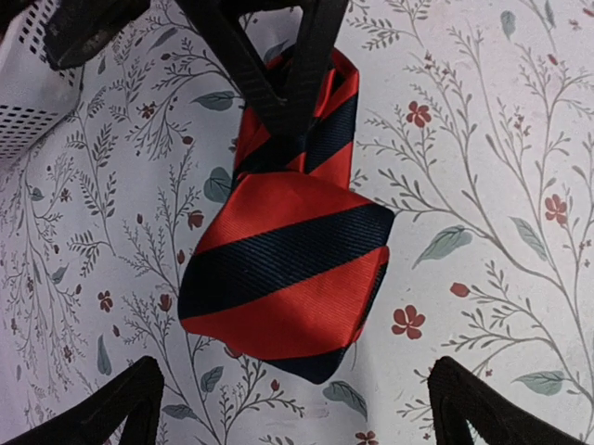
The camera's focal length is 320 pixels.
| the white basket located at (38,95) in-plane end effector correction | Left 21.1 cm, then up 9.8 cm. |
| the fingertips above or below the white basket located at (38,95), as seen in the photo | Below. |
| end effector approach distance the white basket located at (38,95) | 14.9 cm. |
